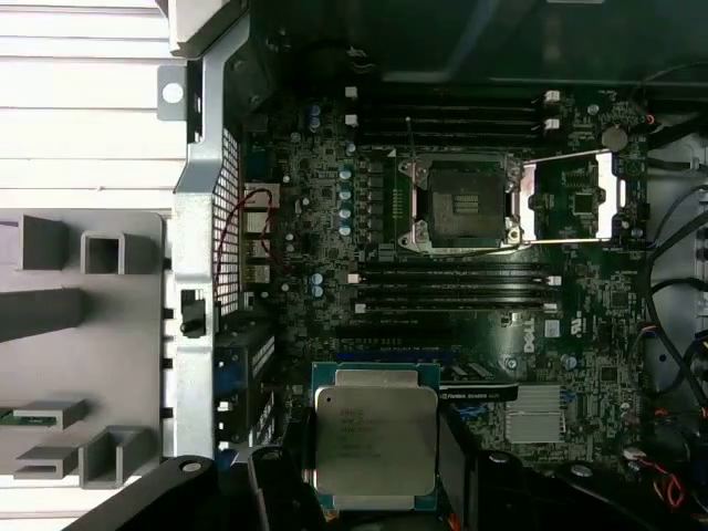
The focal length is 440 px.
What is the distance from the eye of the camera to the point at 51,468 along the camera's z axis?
32.1 centimetres

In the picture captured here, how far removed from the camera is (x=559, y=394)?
332 millimetres

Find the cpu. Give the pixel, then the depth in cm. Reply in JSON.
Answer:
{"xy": [375, 440], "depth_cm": 15.2}

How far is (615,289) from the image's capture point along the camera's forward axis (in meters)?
0.338

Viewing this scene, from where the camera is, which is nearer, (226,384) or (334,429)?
(334,429)

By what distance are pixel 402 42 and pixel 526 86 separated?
0.377 ft

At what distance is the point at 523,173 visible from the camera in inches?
12.83

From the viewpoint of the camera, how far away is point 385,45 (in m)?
0.282

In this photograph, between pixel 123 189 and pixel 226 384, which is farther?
pixel 123 189

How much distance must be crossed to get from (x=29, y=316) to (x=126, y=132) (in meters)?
0.155

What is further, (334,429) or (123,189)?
(123,189)

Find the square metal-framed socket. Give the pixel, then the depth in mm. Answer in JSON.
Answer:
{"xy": [460, 205], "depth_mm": 331}

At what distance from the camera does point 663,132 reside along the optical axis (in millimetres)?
347

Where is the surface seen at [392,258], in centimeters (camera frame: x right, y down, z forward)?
(3.1, -1.2, 33.3)

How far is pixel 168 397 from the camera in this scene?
34.8cm

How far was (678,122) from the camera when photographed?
353 millimetres

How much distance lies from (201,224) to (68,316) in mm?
217

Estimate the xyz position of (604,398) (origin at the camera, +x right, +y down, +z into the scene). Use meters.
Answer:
(0.197, 0.098, 0.339)

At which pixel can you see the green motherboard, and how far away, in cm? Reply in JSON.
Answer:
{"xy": [332, 277], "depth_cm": 33.1}

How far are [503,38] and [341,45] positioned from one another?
0.101 meters
